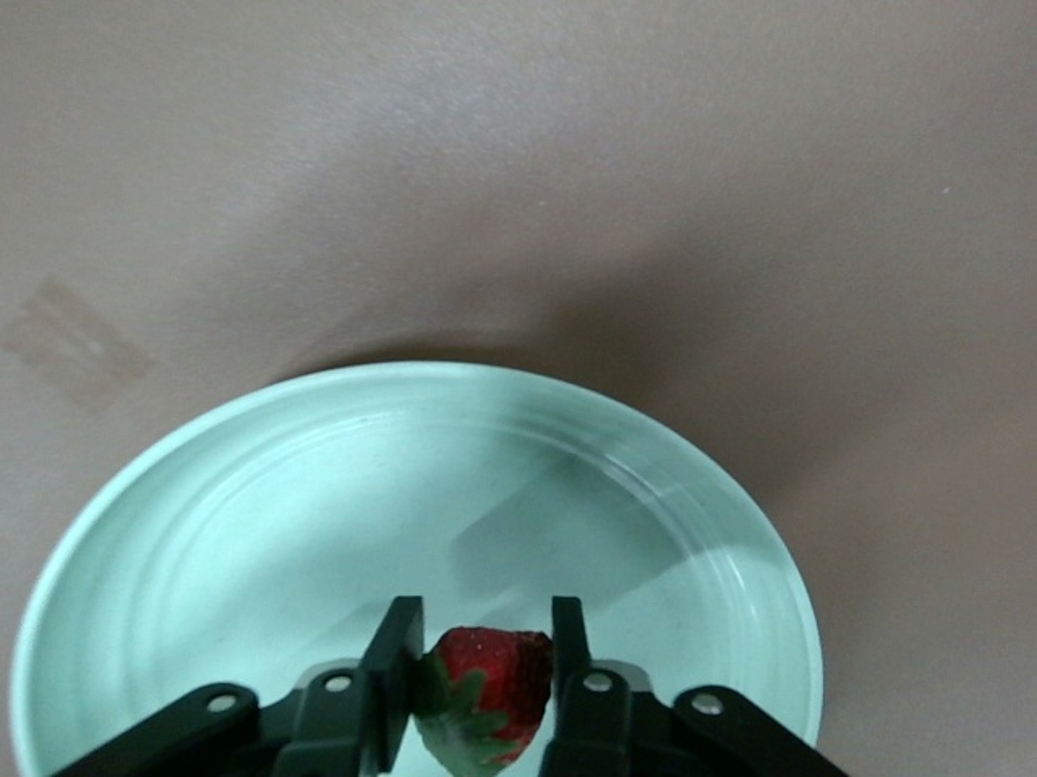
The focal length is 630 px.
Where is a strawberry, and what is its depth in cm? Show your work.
Location: (483, 679)
Endpoints: (415, 702), (545, 702)
Apparent size = 545 - 415 = 130 px
True size ≈ 2.8 cm
Distance from the camera = focal length × true size / apparent size = 630 × 2.8 / 130 = 13.6 cm
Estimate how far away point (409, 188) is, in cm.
14.4
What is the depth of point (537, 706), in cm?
13.6
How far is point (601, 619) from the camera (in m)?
0.171
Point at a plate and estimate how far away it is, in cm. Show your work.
Location: (247, 554)
Endpoints: (43, 576), (783, 545)
Apparent size = √((783 - 43)² + (576 - 545)²) = 741 px
True size ≈ 16.9 cm
Distance from the camera = focal length × true size / apparent size = 630 × 16.9 / 741 = 14.4 cm
